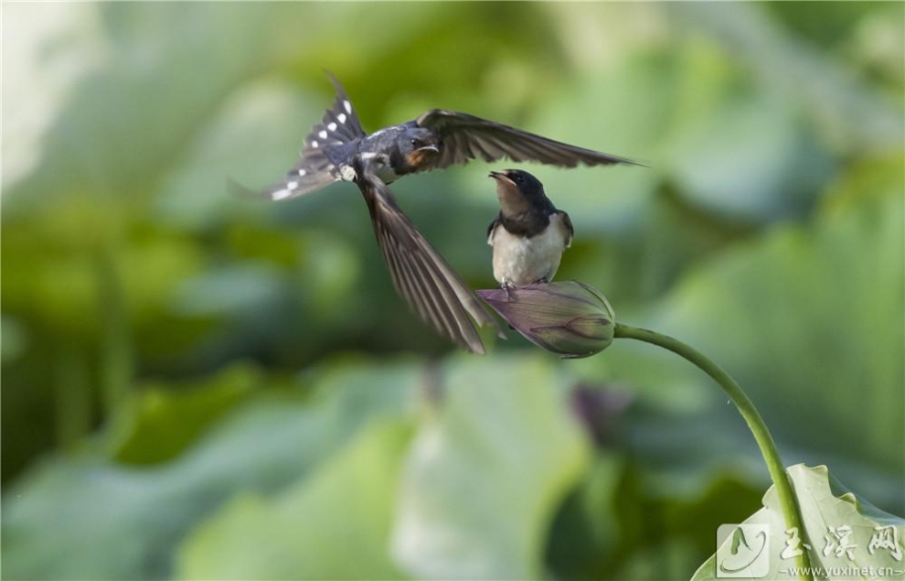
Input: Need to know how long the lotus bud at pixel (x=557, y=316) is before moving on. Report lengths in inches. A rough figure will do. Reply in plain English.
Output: That's around 3 in.
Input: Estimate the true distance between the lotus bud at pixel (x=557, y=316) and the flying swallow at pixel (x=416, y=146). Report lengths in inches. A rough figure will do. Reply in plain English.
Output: Approximately 5 in.
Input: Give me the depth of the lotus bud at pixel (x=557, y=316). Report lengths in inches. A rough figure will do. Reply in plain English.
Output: Roughly 44 in from the viewpoint.
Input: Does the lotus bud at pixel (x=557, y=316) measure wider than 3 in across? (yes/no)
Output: no
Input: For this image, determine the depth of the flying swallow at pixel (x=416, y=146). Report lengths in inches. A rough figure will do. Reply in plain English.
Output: Roughly 43 in.
